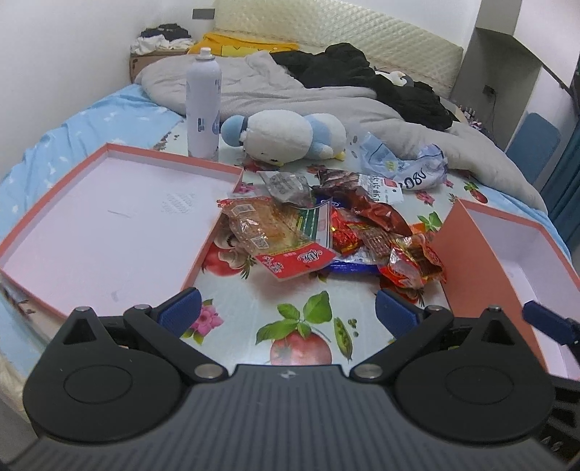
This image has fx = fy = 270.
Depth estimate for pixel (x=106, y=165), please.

It's roughly 44.2 cm from the lens.

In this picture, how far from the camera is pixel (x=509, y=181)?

It's roughly 70.0 cm from the lens.

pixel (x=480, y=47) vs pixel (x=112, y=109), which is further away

Pixel (x=480, y=47) is deeper.

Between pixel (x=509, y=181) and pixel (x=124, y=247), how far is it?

The distance is about 107.5 cm.

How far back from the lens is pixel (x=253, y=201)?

I'd say 39.8 cm.

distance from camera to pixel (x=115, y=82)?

I'd say 126.0 cm.

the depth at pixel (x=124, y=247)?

About 32.3 cm.

